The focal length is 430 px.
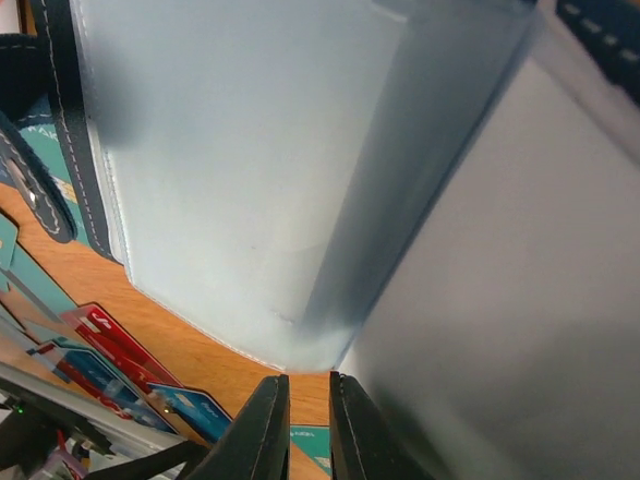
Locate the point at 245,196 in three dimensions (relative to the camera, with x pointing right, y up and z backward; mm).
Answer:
(-14, 8, -82)

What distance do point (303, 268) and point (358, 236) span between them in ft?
0.052

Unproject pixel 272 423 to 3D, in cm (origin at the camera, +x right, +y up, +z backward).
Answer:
(-0.8, -3.1, -7.2)

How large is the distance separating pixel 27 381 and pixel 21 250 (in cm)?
31.9

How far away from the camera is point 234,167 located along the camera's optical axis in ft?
0.259

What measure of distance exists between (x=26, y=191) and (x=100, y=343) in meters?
0.171

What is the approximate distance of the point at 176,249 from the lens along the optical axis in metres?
0.106

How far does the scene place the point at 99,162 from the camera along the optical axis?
9.8 centimetres

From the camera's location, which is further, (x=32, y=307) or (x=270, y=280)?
(x=32, y=307)

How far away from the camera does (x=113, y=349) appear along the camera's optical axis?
21.7cm

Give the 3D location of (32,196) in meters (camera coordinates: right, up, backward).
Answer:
(-0.051, 0.008, -0.074)

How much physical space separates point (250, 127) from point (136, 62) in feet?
0.079

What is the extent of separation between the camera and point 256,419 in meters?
0.071

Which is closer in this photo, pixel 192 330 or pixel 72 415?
pixel 192 330

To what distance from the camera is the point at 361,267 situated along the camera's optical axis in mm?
85

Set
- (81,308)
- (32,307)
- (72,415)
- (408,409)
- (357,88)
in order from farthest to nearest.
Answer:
(72,415)
(32,307)
(81,308)
(408,409)
(357,88)

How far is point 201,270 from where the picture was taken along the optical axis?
0.106 meters

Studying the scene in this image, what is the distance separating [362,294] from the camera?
0.092 m

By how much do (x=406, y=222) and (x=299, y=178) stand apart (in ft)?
0.065

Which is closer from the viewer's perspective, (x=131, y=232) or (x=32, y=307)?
(x=131, y=232)

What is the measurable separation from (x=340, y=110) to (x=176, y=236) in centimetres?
5.8

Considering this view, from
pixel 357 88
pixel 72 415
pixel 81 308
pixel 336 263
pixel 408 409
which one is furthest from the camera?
pixel 72 415

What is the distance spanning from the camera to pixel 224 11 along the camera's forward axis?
0.199ft
